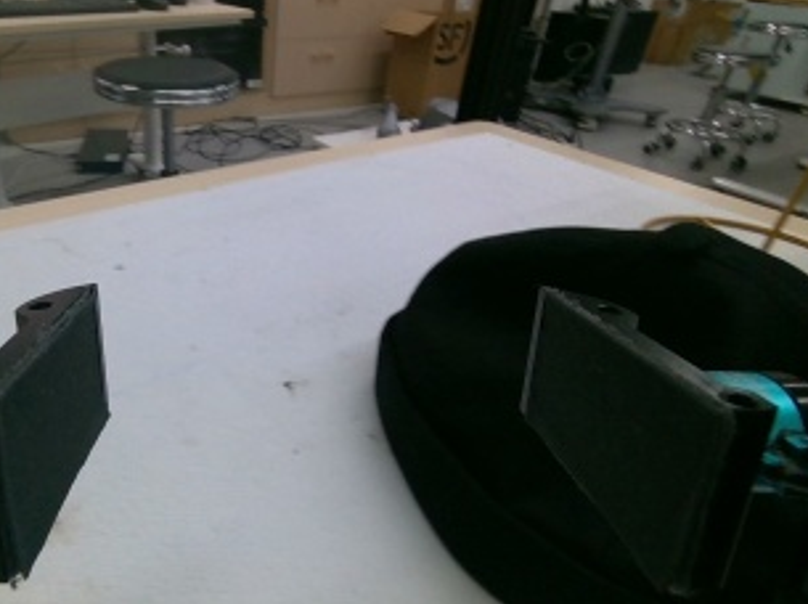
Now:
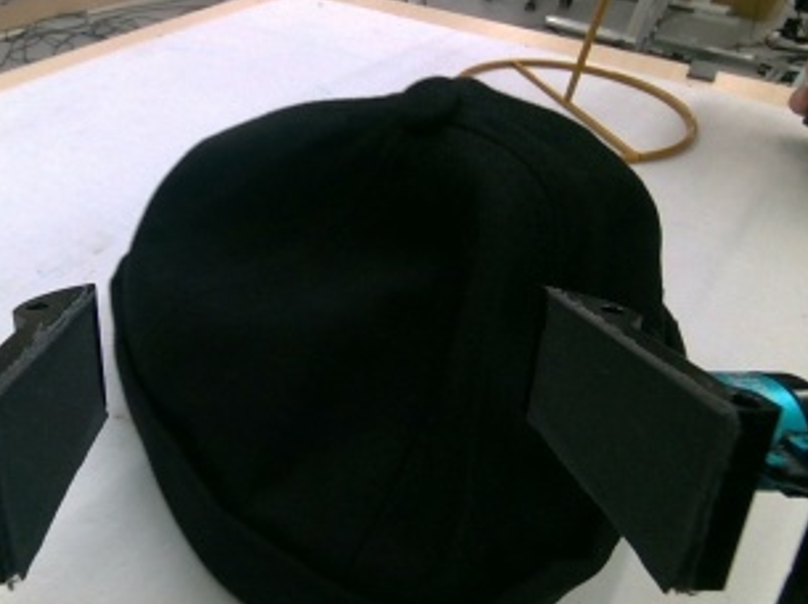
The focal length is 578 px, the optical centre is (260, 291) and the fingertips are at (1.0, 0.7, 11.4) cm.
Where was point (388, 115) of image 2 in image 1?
[649, 243]
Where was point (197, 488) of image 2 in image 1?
[467, 485]
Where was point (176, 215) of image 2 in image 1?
[448, 292]
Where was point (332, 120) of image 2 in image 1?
[598, 241]
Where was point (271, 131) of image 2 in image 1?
[540, 242]
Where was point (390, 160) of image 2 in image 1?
[647, 277]
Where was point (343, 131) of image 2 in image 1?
[608, 249]
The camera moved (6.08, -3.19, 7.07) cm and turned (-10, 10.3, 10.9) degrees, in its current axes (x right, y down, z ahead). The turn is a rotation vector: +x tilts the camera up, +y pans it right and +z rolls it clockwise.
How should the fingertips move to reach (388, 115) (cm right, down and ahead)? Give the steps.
Same point in image 1: (649, 243)
Lens distortion: small
With the camera's turn undone = (649, 243) rotated by (10, -10.3, -10.9) degrees = (501, 89)
Disparity in x = 501 - 388 = 113 px
Pixels from centre = 501 - 260 = 241 px
Depth = (focal length * move right - pixels from centre * move ahead) / disparity = (578 * 6.08 - 241 * 7.07) / 113 = (3514.24 - 1703.87) / 113 = 1810.37 / 113 = 16.0 cm
Right of the camera = (x - centre x) * depth / focal length = (388 - 260) * 16.0 / 578 = 3.5 cm
Down from the camera = (y - centre y) * depth / focal length = (115 - 291) * 16.0 / 578 = -4.9 cm
Offset = (right, down, depth) - fingertips = (3.5, -4.9, 16.0) - (1.0, 0.7, 11.4) = (2.5, -5.6, 4.6) cm
Would closing now pinch that exact spot? no
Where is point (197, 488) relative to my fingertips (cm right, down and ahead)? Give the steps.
Same point in image 1: (467, 485)
Lens distortion: small
With the camera's turn undone = (467, 485) rotated by (10, -10.3, -10.9) degrees = (372, 343)
Disparity in x = 372 - 197 = 175 px
Pixels from centre = 372 - 260 = 112 px
Depth = (focal length * move right - pixels from centre * move ahead) / disparity = (578 * 6.08 - 112 * 7.07) / 175 = (3514.24 - 791.84) / 175 = 2722.4 / 175 = 15.6 cm
Right of the camera = (x - centre x) * depth / focal length = (197 - 260) * 15.6 / 578 = -1.7 cm
Down from the camera = (y - centre y) * depth / focal length = (488 - 291) * 15.6 / 578 = 5.3 cm
Offset = (right, down, depth) - fingertips = (-1.7, 5.3, 15.6) - (1.0, 0.7, 11.4) = (-2.7, 4.6, 4.2) cm
Would closing now pinch that exact spot? no
